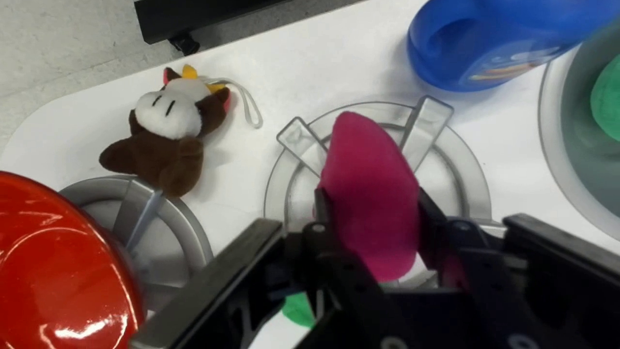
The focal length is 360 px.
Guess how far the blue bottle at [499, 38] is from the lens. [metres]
About 0.134 metres.
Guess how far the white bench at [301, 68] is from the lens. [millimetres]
Looks like 220 millimetres.
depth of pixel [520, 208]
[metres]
Pixel [520, 208] sits about 0.202 metres away.
